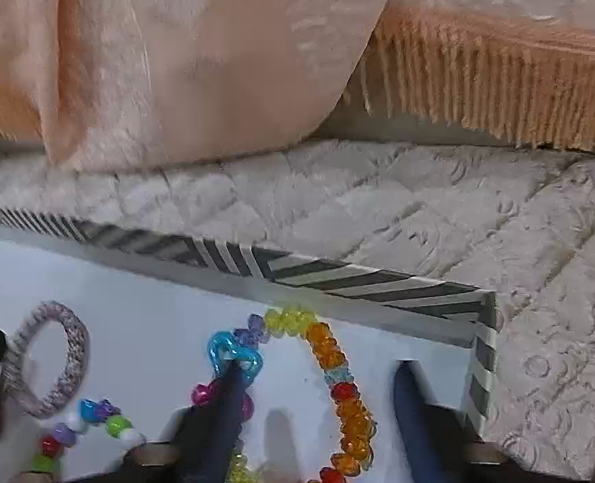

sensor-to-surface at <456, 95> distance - 17 cm
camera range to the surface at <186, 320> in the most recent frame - 18 cm
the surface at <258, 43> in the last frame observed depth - 17 cm
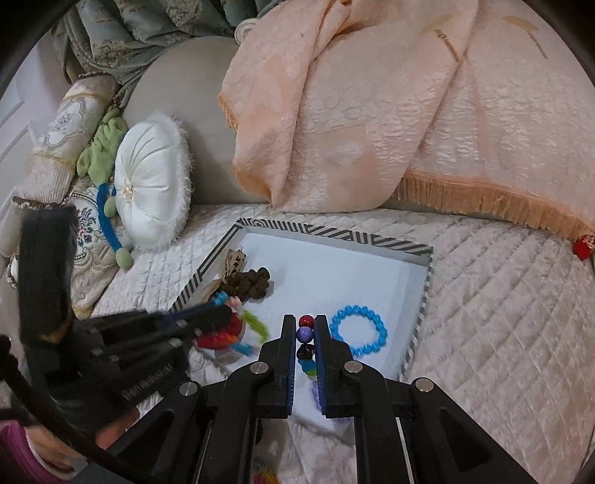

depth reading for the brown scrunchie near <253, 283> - 31 cm
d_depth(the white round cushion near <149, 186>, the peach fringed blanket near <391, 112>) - 21 cm
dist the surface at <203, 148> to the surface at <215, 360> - 48 cm
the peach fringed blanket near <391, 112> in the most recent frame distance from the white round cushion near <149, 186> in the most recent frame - 51 cm
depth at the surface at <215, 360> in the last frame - 28 cm
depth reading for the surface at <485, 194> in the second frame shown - 23 cm
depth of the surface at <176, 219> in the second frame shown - 47 cm
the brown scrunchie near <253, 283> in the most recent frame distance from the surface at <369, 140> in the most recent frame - 25 cm
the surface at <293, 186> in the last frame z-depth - 40 cm
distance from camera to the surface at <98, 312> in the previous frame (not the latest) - 19 cm
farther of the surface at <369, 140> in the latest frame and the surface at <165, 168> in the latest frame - the surface at <165, 168> in the latest frame
